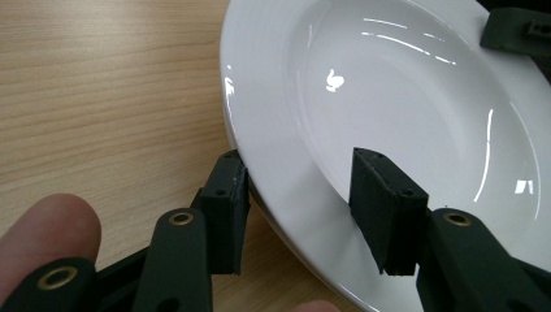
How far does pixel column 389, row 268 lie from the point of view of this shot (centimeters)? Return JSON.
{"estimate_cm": 7.4}
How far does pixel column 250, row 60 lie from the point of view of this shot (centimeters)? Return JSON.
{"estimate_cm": 10.9}
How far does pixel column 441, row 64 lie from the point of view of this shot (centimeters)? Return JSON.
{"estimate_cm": 18.9}
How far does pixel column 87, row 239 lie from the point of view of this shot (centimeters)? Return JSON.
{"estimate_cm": 6.8}
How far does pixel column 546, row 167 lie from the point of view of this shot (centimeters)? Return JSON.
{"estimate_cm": 16.3}
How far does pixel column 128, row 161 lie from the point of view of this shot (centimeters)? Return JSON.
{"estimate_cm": 13.4}
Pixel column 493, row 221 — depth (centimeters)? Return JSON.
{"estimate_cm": 15.2}
